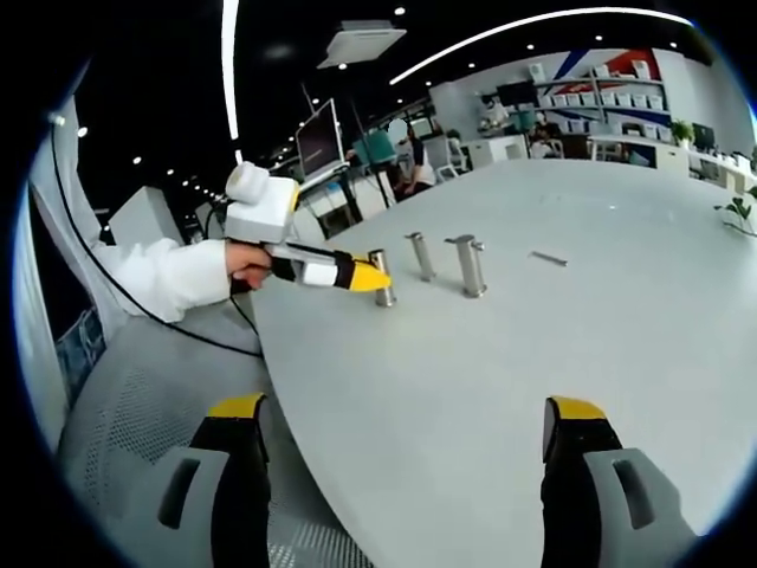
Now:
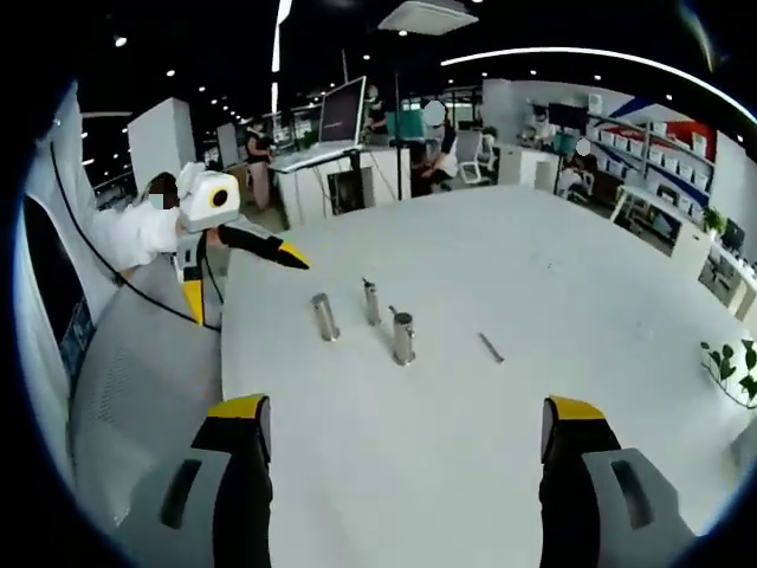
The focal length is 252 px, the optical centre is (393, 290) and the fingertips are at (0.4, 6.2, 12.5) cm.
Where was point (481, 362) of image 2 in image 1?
[547, 271]
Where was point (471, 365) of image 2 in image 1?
[540, 274]
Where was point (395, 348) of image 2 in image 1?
[464, 284]
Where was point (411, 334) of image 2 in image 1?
[479, 248]
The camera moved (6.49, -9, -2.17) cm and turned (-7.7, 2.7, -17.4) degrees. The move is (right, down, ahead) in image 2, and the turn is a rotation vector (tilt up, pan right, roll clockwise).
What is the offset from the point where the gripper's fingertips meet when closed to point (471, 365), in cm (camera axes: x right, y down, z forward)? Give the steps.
In image 1: (540, 274)
Lens distortion: significant, but it mostly cancels in the depth
With the camera's turn undone = (540, 274) rotated by (7.7, -2.7, 17.4) degrees = (529, 283)
Shift in y = 283 - 365 = -82 px
Pixels from centre = 283 - 290 = -7 px
Depth = (focal length * move down - pixels from centre * move ahead) / shift = (252 * (-9) - (-7) * (-2.17)) / (-82) = (-2268 - 15.19) / (-82) = -2283.19 / (-82) = 27.8 cm
Right of the camera ~ 9.1 cm
Down from the camera ~ 8.8 cm
Offset = (right, down, depth) - fingertips = (9.1, 8.8, 27.8) - (0.4, 6.2, 12.5) = (8.7, 2.6, 15.3) cm
Would the fingertips close on that exact spot? no
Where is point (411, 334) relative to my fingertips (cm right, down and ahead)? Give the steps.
In image 1: (479, 248)
Lens distortion: small
With the camera's turn undone = (479, 248) rotated by (7.7, -2.7, 17.4) degrees = (482, 240)
Shift in y = 240 - 334 = -94 px
Pixels from centre = 240 - 290 = -50 px
Depth = (focal length * move down - pixels from centre * move ahead) / shift = (252 * (-9) - (-50) * (-2.17)) / (-94) = (-2268 - 108.5) / (-94) = -2376.5 / (-94) = 25.3 cm
Right of the camera = (x - centre x) * depth / focal length = (411 - 393) * 25.3 / 252 = 1.8 cm
Down from the camera = (y - centre y) * depth / focal length = (334 - 290) * 25.3 / 252 = 4.4 cm
Offset = (right, down, depth) - fingertips = (1.8, 4.4, 25.3) - (0.4, 6.2, 12.5) = (1.4, -1.8, 12.8) cm
Would the fingertips close on that exact spot? no
